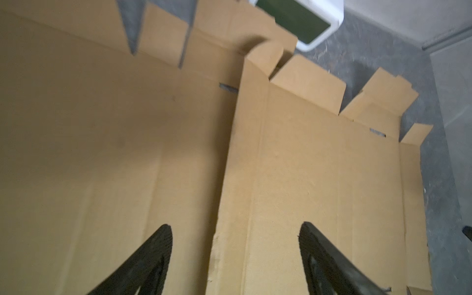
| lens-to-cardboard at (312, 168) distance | 26.6 centimetres. |
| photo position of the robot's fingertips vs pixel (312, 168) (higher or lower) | Lower. |
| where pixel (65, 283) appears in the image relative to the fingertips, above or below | Below. |
